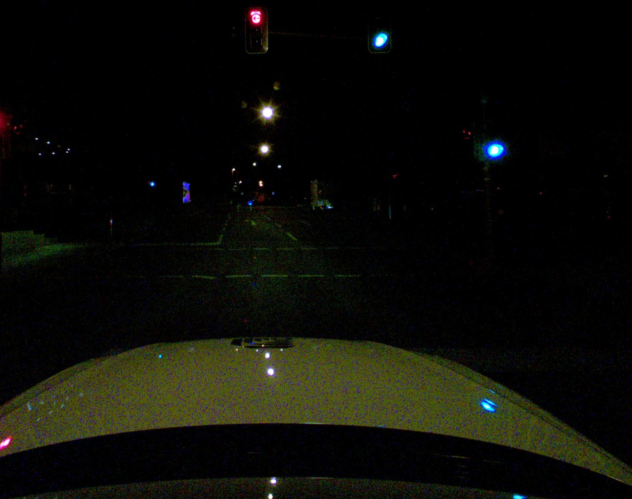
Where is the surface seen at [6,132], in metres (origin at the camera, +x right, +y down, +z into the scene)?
(-6.21, -2.25, 6.54)

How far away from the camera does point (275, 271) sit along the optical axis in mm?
7932

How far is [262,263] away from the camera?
8793 millimetres

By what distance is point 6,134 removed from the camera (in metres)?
6.55

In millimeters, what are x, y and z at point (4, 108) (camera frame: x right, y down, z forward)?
(-7495, -3269, 7751)

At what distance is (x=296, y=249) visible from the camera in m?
11.3

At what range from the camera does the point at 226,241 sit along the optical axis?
511 inches

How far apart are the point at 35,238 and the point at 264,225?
38.5 feet

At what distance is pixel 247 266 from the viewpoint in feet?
27.4

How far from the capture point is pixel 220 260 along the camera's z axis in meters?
9.11

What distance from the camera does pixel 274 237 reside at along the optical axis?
48.3ft

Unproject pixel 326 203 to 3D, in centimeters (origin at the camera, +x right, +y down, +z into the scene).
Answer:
(79, -379, 3183)

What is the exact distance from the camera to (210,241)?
12.9 meters
